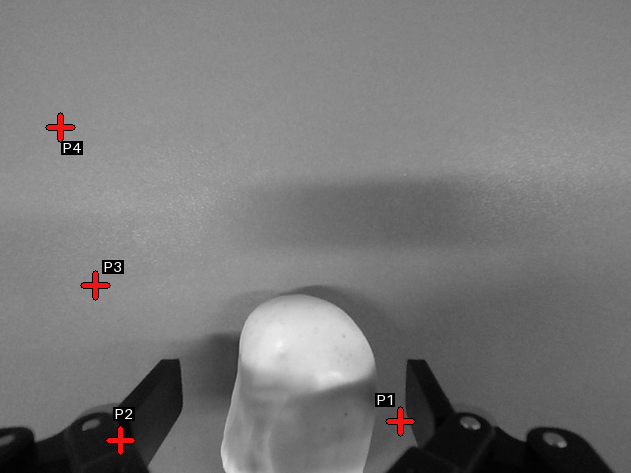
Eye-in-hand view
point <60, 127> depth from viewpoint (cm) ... 16
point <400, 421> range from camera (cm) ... 17
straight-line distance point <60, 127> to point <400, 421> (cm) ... 20
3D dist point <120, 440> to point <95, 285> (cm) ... 9
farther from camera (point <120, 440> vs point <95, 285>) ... point <95, 285>
